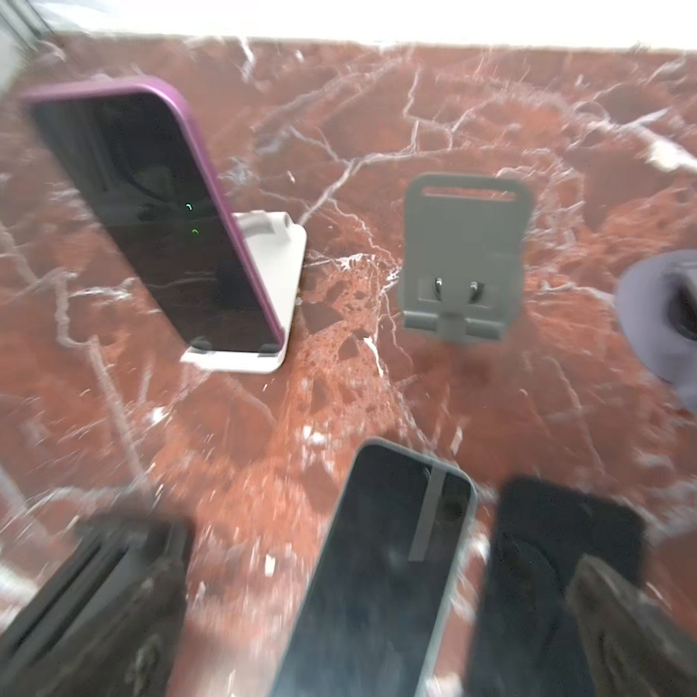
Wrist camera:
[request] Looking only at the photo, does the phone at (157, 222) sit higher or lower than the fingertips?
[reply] higher
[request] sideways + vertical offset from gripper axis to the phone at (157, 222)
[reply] left 4.0 inches, up 2.1 inches
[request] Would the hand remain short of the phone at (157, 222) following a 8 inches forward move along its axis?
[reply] no
